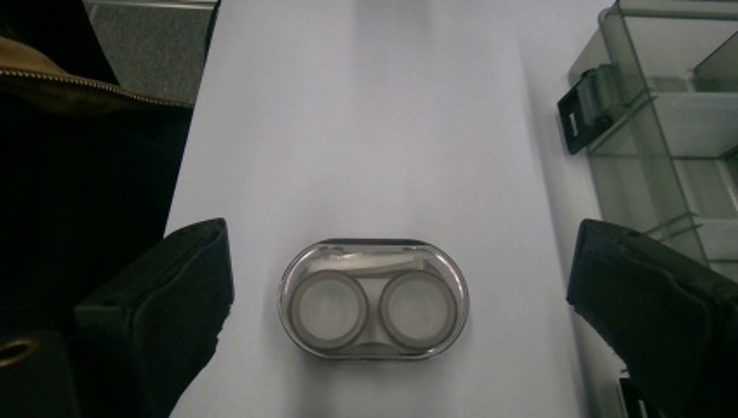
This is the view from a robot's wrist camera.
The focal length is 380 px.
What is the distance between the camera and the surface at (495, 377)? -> ~13.5 centimetres
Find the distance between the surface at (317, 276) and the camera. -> ~12.9 centimetres
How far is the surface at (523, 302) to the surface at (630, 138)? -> ~7.3 centimetres
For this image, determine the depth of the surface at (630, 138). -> ~13.9 centimetres
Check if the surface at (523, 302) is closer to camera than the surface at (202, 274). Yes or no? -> No
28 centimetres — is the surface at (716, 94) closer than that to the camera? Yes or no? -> Yes
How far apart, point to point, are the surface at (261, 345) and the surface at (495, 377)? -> ~8.5 centimetres
